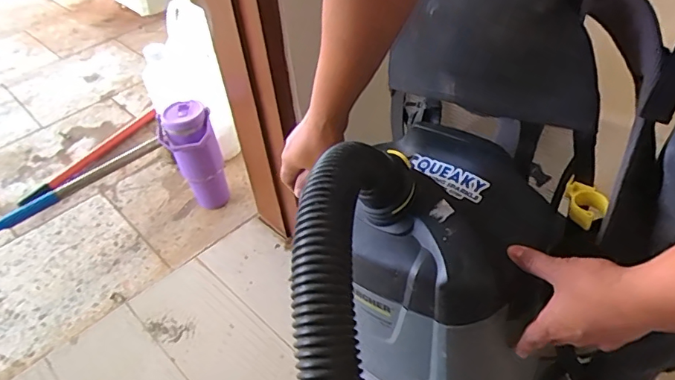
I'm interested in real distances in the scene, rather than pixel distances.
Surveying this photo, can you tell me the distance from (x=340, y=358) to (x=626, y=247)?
35.3 centimetres

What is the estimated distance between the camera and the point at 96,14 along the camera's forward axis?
184.6cm

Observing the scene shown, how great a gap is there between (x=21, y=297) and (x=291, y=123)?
2.075 feet

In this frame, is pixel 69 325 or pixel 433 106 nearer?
pixel 433 106

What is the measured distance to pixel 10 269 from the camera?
3.159 ft

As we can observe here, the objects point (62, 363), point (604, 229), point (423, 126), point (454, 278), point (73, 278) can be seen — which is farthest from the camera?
point (73, 278)

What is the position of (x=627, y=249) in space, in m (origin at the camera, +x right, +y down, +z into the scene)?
(0.285, 0.058, 0.477)

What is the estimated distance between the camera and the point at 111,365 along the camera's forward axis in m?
0.773

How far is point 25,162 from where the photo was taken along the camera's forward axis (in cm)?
122.7

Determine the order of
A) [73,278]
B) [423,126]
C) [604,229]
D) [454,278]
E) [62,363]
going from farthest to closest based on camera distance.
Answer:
1. [73,278]
2. [62,363]
3. [423,126]
4. [604,229]
5. [454,278]

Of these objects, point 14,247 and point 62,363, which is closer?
point 62,363

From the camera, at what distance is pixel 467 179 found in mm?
508

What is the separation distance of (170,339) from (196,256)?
18.0cm

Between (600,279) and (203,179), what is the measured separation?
776 millimetres

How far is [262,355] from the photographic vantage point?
2.513 feet

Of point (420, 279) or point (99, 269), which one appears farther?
point (99, 269)

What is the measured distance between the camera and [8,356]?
2.655 feet

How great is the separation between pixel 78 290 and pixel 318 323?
31.83 inches

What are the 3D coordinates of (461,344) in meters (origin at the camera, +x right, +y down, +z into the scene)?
(0.114, 0.143, 0.445)

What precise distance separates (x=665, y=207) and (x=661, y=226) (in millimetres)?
19

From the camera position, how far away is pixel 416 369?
0.502 metres

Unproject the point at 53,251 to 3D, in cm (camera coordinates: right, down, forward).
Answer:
(-58.9, 12.8, 98.8)

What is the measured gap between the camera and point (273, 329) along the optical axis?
0.801 m
